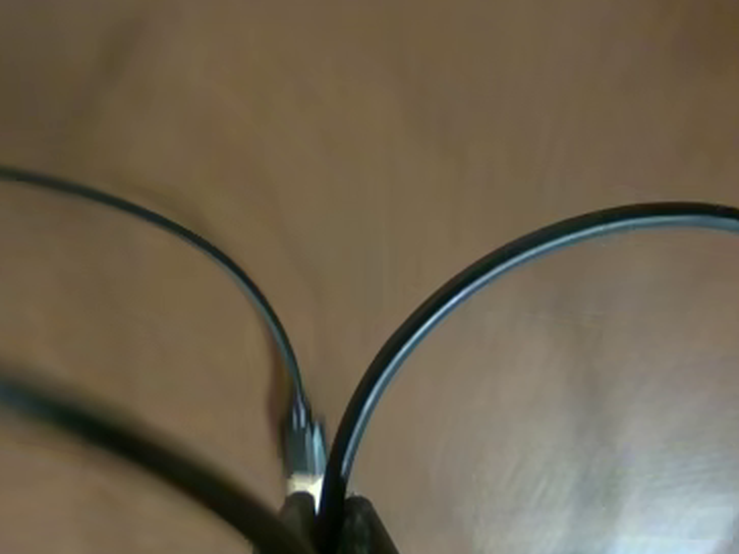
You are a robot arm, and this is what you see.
Give me the depth of the spot at <446, 11>. A rough figure will do.

8 inches

Can you tell how far the spot at <383, 214> is from the camera? A rough figure will do.

8 inches

Where along the depth axis is the spot at <467, 369>, counting from the camera? A rough figure will do.

8 inches

